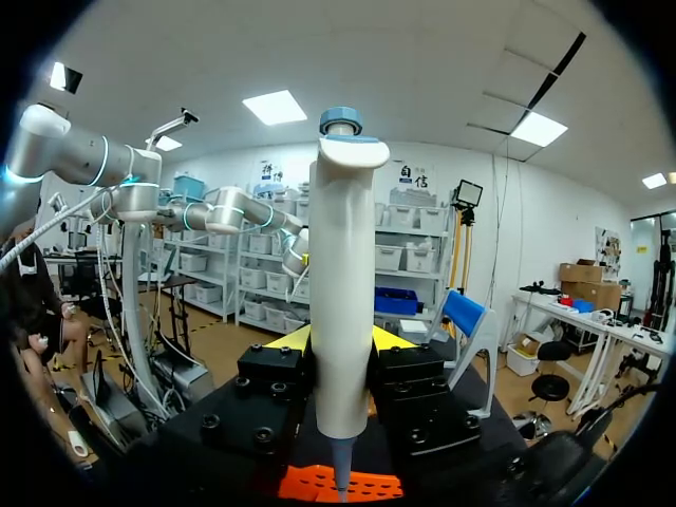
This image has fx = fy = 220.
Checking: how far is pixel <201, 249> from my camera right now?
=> 10.4 ft.
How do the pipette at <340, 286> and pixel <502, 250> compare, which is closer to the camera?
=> The pipette at <340, 286>.
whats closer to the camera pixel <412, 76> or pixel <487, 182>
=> Pixel <412, 76>.
